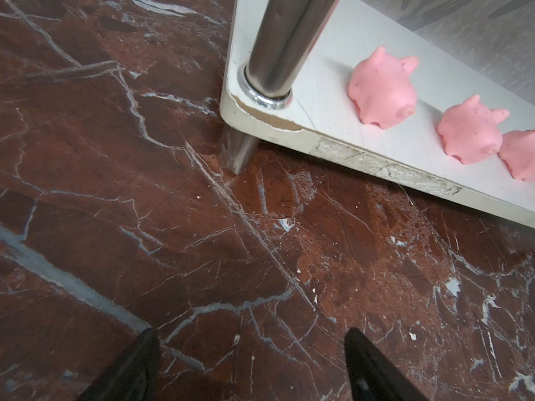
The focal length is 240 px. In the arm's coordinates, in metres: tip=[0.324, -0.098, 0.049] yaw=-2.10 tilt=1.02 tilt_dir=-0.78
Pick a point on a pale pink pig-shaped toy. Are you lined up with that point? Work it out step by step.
Pale pink pig-shaped toy: at (382, 93)
Spot straight below the gripper: (223, 345)
Gap right in the picture ≈ 0.061 m
Gap up in the picture ≈ 0.114 m
Picture right, in the arm's axes = (cos(yaw), sin(yaw)) = (cos(-2.10), sin(-2.10)) = (-0.505, -0.863)
Picture up, in the arm's axes = (-sin(yaw), cos(yaw)) = (0.863, -0.505)
Move = gap right × picture right + gap up × picture up = 0.061 × (-0.505, -0.863) + 0.114 × (0.863, -0.505) = (0.068, -0.110) m
New position = tip + move = (0.324, -0.098) + (0.068, -0.110) = (0.392, -0.208) m
Distance to move = √(0.068² + (-0.110)²) = 0.129 m
Lined up (within 0.02 m)? 0.129 ≥ 0.02, so no
